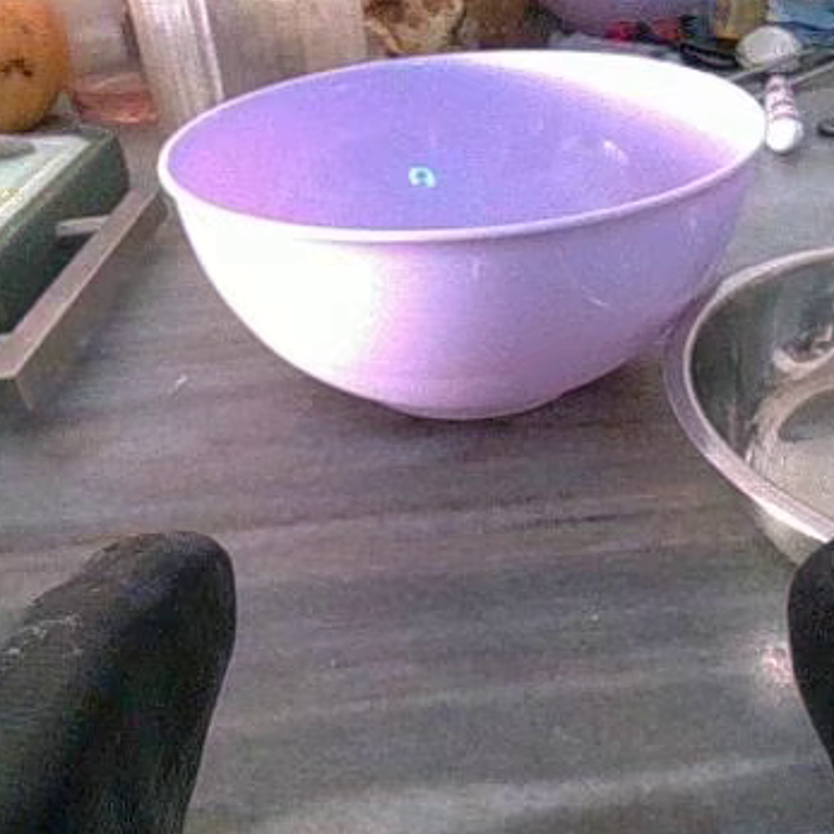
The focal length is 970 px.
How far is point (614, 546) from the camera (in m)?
0.197
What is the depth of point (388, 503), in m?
0.214
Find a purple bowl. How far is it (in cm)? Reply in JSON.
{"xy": [546, 258], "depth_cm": 17.7}
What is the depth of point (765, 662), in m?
0.170
